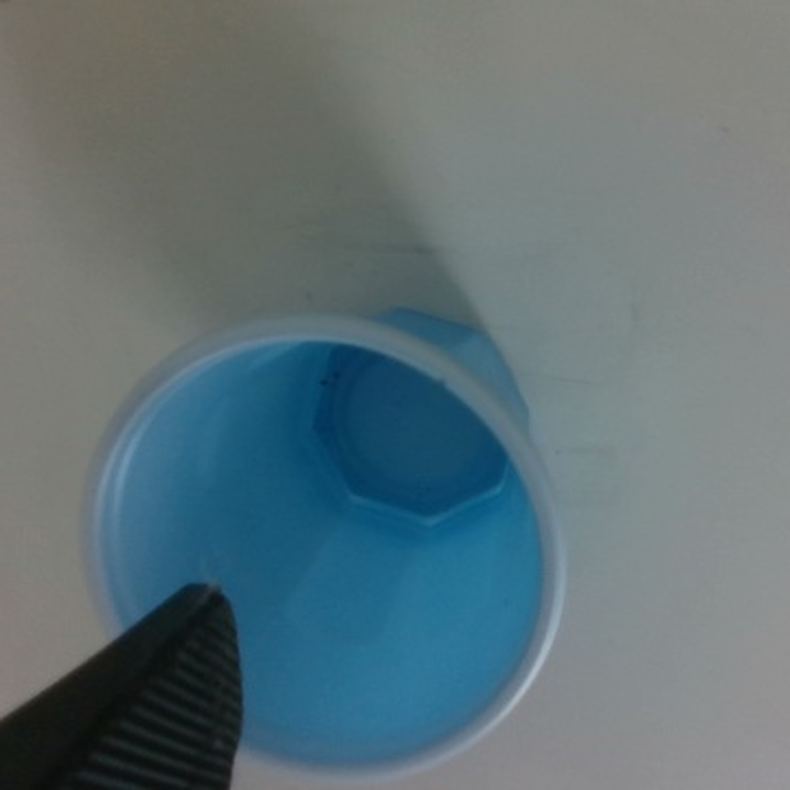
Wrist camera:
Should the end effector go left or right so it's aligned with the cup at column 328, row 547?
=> The answer is left.
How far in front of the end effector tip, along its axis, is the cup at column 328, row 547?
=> Something like 3.1 in.
